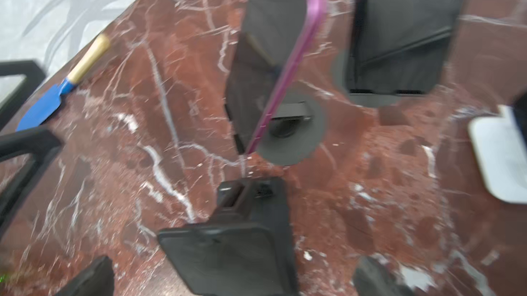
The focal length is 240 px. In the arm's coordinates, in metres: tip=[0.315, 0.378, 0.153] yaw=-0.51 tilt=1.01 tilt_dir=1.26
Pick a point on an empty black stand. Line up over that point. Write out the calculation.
Empty black stand: at (242, 254)
Spot straight below the gripper: (261, 270)
Gap right in the picture ≈ -0.008 m
Gap up in the picture ≈ 0.007 m
Picture right, in the arm's axes = (cos(yaw), sin(yaw)) = (cos(-0.51), sin(-0.51)) = (0.873, -0.488)
Picture up, in the arm's axes = (-sin(yaw), cos(yaw)) = (0.488, 0.873)
Move = gap right × picture right + gap up × picture up = -0.008 × (0.873, -0.488) + 0.007 × (0.488, 0.873) = (-0.004, 0.010) m
New position = tip + move = (0.315, 0.378) + (-0.004, 0.010) = (0.311, 0.388) m
Length of the move = √((-0.004)² + 0.010²) = 0.011 m
Lined up to begin with (within 0.02 m)? 0.011 < 0.02, so yes
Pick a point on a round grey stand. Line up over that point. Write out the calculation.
Round grey stand: at (294, 137)
Spot straight below the gripper: (261, 270)
Gap right in the picture ≈ 0.024 m
Gap up in the picture ≈ 0.117 m
Picture right, in the arm's axes = (cos(yaw), sin(yaw)) = (cos(-0.51), sin(-0.51)) = (0.873, -0.488)
Picture up, in the arm's axes = (-sin(yaw), cos(yaw)) = (0.488, 0.873)
Move = gap right × picture right + gap up × picture up = 0.024 × (0.873, -0.488) + 0.117 × (0.488, 0.873) = (0.078, 0.090) m
New position = tip + move = (0.315, 0.378) + (0.078, 0.090) = (0.393, 0.468) m
Length of the move = √(0.078² + 0.090²) = 0.119 m
Lined up to begin with (within 0.02 m)? 0.119 ≥ 0.02, so no
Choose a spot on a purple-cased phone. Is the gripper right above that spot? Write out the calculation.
Purple-cased phone: at (275, 33)
Spot straight below the gripper: (261, 270)
Gap right in the picture ≈ 0.026 m
Gap up in the picture ≈ 0.115 m
Picture right, in the arm's axes = (cos(yaw), sin(yaw)) = (cos(-0.51), sin(-0.51)) = (0.873, -0.488)
Picture up, in the arm's axes = (-sin(yaw), cos(yaw)) = (0.488, 0.873)
Move = gap right × picture right + gap up × picture up = 0.026 × (0.873, -0.488) + 0.115 × (0.488, 0.873) = (0.079, 0.088) m
New position = tip + move = (0.315, 0.378) + (0.079, 0.088) = (0.394, 0.466) m
Length of the move = √(0.079² + 0.088²) = 0.118 m
Lined up (within 0.02 m)? 0.118 ≥ 0.02, so no
